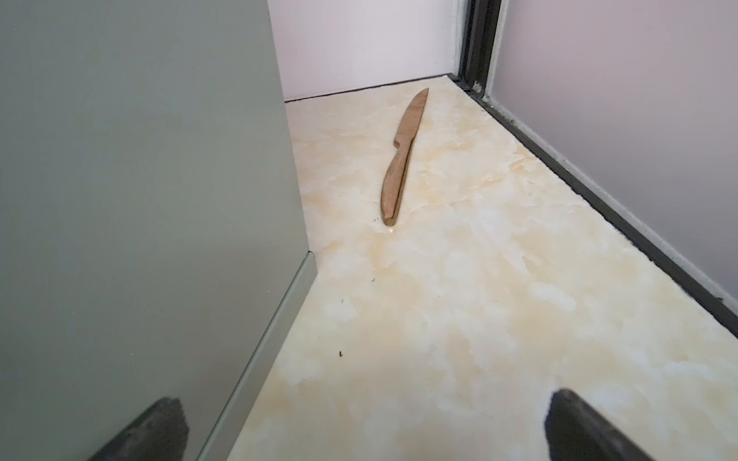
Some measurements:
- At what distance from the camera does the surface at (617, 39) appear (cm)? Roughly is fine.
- About 31 centimeters
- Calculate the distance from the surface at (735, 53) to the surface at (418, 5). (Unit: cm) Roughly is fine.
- About 32 centimeters
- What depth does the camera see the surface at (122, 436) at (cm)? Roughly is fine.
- About 8 centimeters
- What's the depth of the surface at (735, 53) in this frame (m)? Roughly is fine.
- About 0.24 meters
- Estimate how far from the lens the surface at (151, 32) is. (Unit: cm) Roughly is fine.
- About 10 centimeters
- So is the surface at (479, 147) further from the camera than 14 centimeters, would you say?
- Yes
